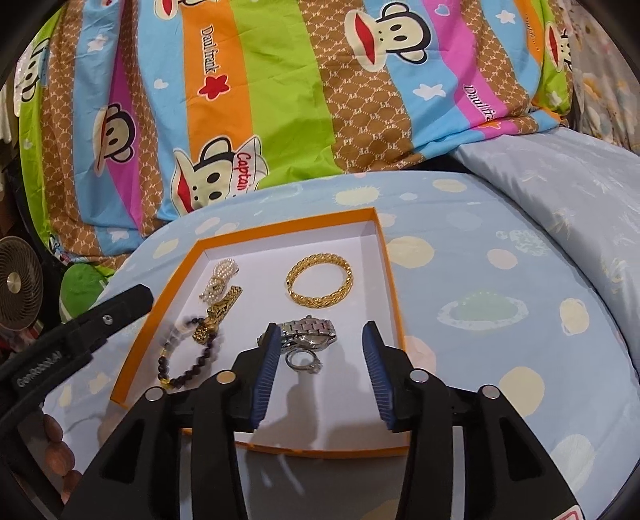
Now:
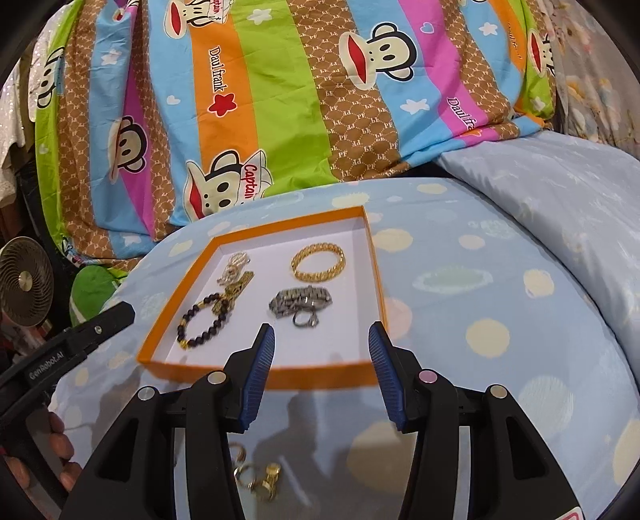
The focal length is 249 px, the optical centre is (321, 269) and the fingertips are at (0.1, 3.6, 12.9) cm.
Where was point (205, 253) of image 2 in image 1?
[188, 259]
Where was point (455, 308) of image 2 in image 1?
[487, 351]
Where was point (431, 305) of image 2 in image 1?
[459, 345]
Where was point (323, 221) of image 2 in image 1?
[326, 225]
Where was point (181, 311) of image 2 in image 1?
[161, 332]
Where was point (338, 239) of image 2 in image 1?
[344, 248]
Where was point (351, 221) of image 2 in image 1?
[360, 225]
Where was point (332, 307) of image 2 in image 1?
[337, 345]
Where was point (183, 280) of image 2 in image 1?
[163, 291]
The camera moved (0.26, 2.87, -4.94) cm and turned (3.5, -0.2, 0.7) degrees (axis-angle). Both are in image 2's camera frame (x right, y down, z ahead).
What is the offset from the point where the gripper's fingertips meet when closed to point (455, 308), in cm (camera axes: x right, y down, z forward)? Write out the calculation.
In image 1: (487, 351)
Lens distortion: too large to triangulate
Depth by eye ≈ 17.3 cm
Right of the camera ≈ 10.4 cm
Down from the camera ≈ 3.0 cm
From the fingertips = (right, down, depth) − fingertips = (10.4, 3.0, 17.3) − (0.1, 3.6, 12.9) = (10.3, -0.6, 4.4) cm
Would closing now pinch that exact spot? no
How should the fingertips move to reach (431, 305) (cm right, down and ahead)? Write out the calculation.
In image 1: (459, 345)
Lens distortion: too large to triangulate
Depth by eye ≈ 18.2 cm
Right of the camera ≈ 8.7 cm
Down from the camera ≈ 2.8 cm
From the fingertips = (right, down, depth) − fingertips = (8.7, 2.8, 18.2) − (0.1, 3.6, 12.9) = (8.6, -0.8, 5.3) cm
Would closing now pinch that exact spot? no
